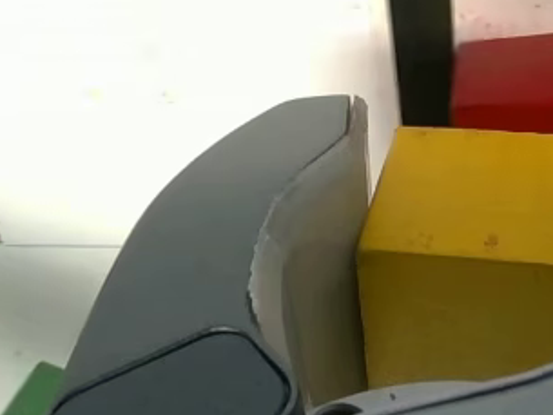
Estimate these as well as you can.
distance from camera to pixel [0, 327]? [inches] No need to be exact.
approx. 13 in
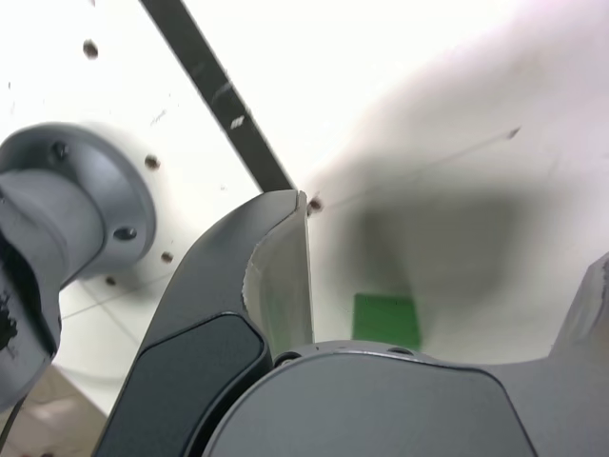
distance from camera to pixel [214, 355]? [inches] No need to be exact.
approx. 3 in
